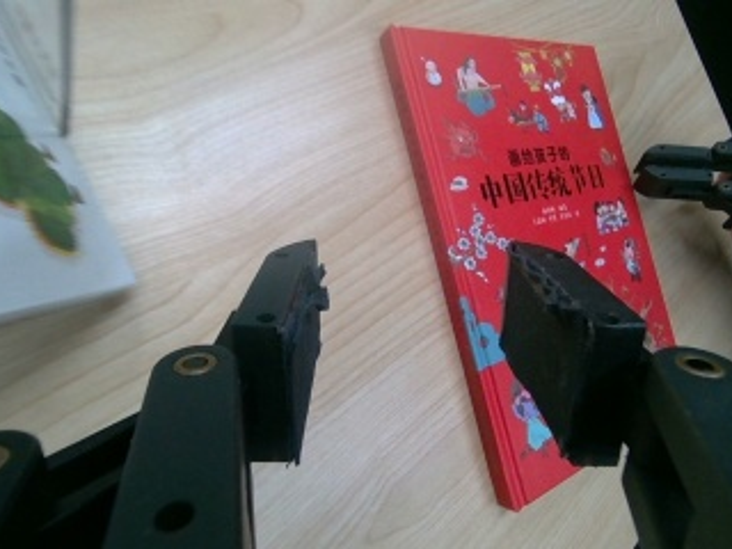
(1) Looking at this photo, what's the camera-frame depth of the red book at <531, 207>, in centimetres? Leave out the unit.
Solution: 27.9
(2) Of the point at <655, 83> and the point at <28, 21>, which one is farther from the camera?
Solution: point at <655, 83>
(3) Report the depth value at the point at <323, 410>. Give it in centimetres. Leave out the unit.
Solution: 20.8
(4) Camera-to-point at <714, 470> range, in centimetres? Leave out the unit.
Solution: 5.2
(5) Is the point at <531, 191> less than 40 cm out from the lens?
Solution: yes
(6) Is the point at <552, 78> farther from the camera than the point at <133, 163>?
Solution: yes
